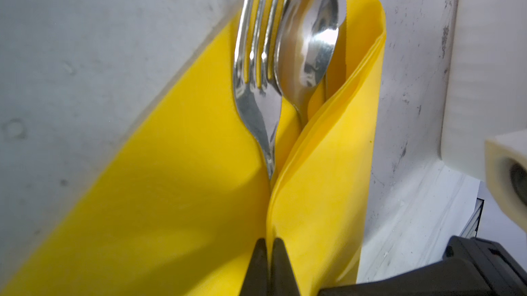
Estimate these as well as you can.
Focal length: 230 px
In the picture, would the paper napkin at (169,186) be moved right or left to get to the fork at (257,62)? right
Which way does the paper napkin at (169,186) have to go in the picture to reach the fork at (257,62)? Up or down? up
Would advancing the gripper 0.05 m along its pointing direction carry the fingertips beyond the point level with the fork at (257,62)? yes
